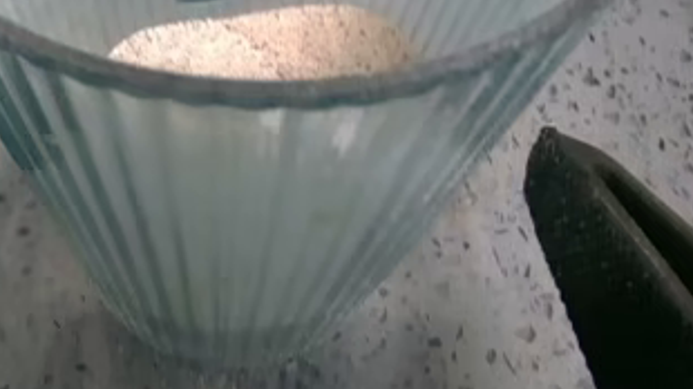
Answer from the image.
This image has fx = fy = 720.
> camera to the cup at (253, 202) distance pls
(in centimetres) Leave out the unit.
7.2
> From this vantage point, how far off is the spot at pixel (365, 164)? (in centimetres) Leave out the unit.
6.9
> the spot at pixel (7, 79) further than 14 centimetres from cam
nope
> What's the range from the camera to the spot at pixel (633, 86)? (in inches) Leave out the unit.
8.0
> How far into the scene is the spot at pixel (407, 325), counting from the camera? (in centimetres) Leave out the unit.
16.3
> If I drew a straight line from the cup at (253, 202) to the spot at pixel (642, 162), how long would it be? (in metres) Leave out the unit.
0.143
